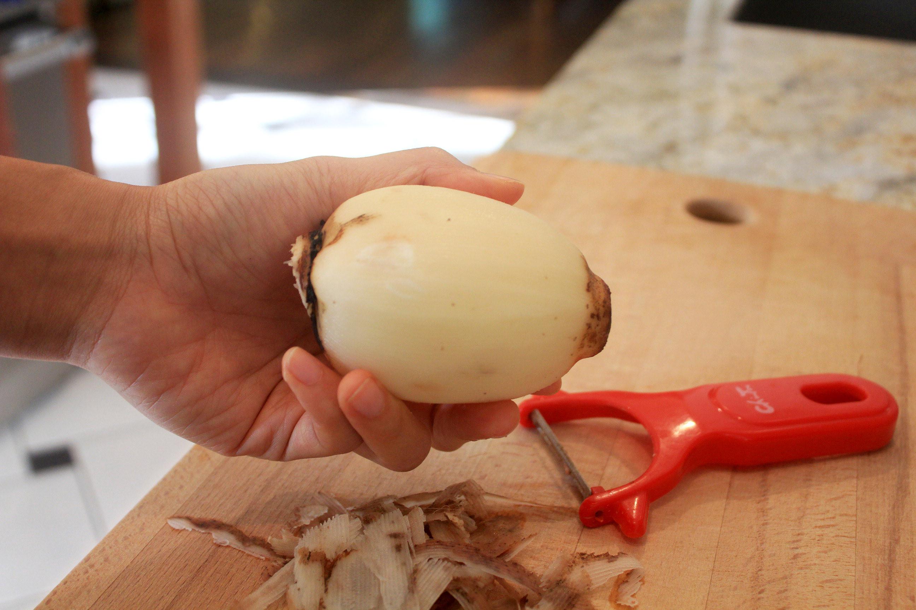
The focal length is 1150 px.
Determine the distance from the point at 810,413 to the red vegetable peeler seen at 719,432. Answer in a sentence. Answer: A string stretched from the point at 810,413 to the red vegetable peeler seen at 719,432 would measure 3.4 cm.
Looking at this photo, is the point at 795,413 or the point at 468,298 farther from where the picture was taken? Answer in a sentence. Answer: Between the point at 468,298 and the point at 795,413, the one that lies farther from the camera is the point at 795,413.
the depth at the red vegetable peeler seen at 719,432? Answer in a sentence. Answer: The red vegetable peeler seen at 719,432 is at a depth of 38.7 cm.
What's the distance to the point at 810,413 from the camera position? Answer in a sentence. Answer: Looking through the camera, the point at 810,413 is about 39.4 cm away.
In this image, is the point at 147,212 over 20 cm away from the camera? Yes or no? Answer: Yes.
